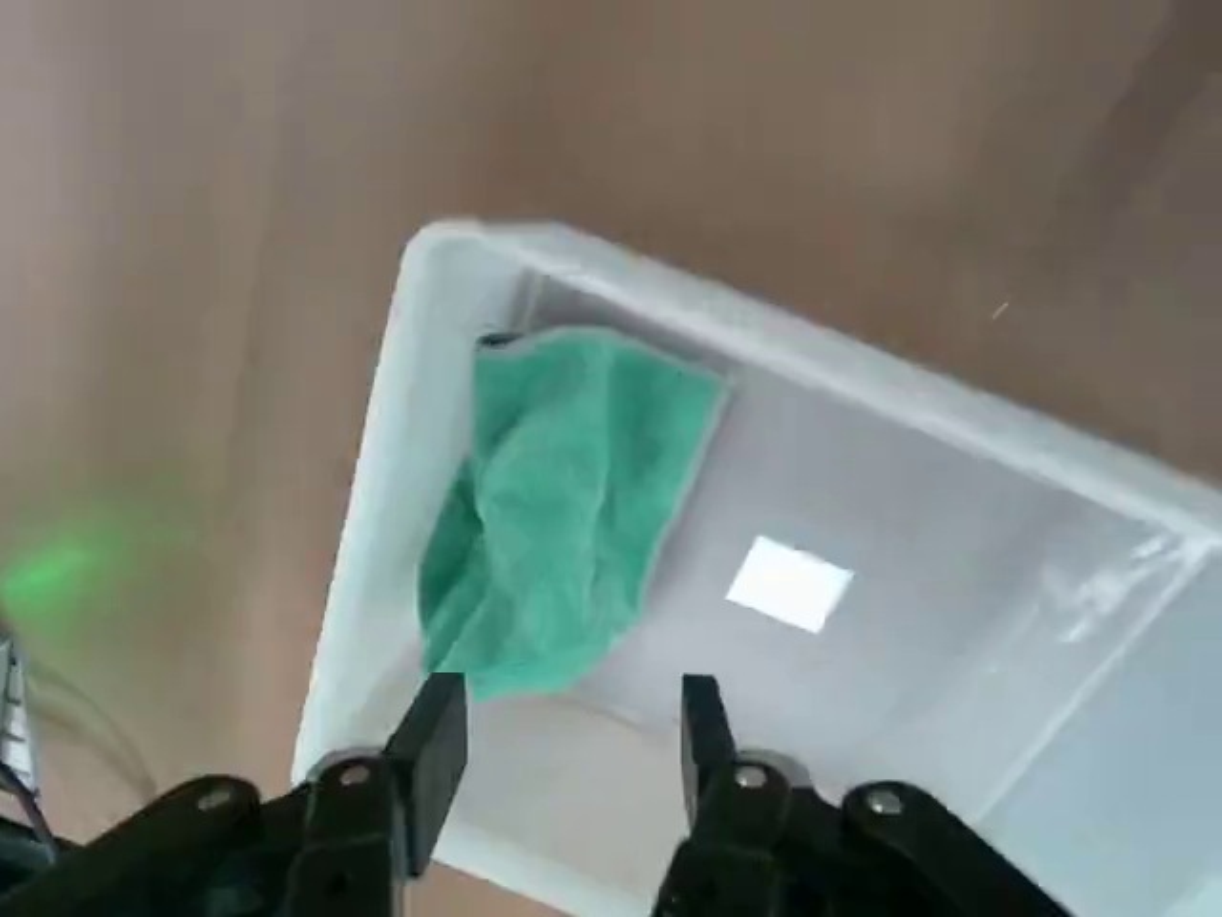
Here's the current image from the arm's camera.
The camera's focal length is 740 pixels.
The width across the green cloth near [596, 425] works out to 3.6 inches.
